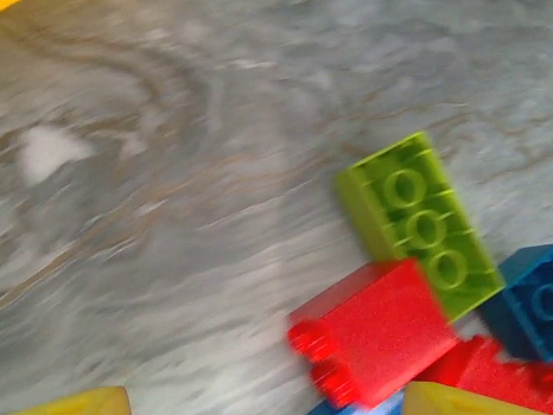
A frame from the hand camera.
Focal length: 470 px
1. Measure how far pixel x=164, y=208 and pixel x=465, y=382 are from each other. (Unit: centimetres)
11.4 centimetres
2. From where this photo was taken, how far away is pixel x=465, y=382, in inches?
5.7 inches
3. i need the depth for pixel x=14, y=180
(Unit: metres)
0.148 metres
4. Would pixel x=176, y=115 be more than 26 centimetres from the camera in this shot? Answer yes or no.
no
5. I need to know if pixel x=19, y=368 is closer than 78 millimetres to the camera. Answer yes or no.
no
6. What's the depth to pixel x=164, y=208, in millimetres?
161 millimetres
